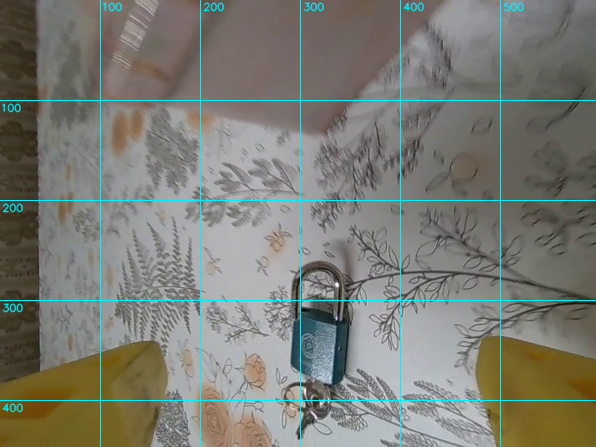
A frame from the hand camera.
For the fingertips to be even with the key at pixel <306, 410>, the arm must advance 5 cm.
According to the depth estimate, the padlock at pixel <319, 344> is 15 cm from the camera.
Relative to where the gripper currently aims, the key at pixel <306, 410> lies 1 cm to the left and 8 cm down.
